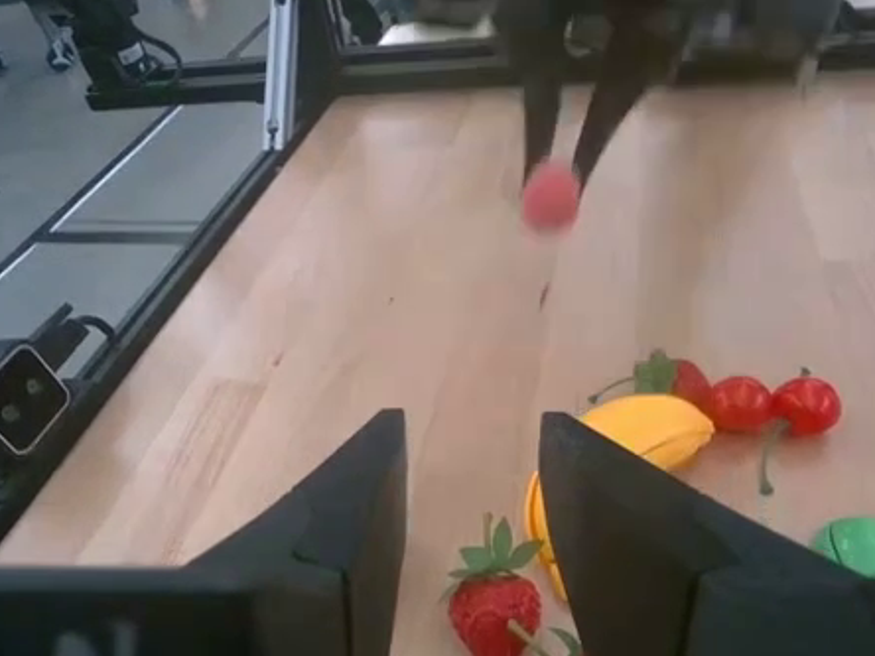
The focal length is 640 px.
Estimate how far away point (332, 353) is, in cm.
36.3
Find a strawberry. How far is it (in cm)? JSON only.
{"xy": [495, 599], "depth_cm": 21.7}
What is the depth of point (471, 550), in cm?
23.9
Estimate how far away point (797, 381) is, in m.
0.273
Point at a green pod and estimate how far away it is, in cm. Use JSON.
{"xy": [862, 542], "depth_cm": 21.3}
